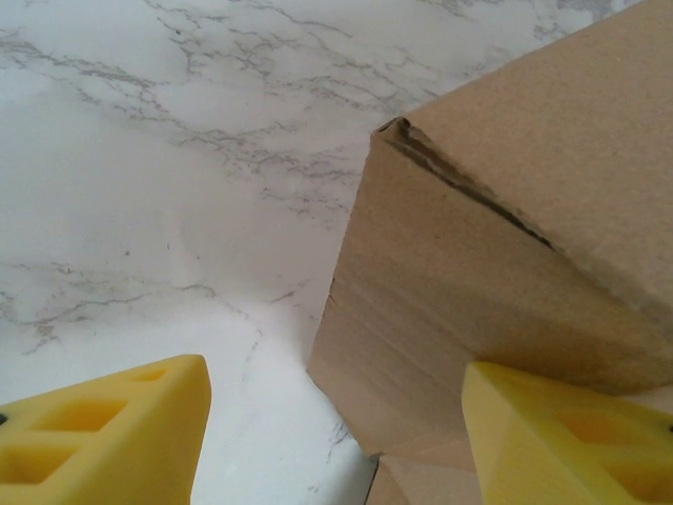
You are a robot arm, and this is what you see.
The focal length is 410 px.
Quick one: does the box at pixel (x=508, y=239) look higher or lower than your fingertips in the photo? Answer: Higher
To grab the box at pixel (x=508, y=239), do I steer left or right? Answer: Right
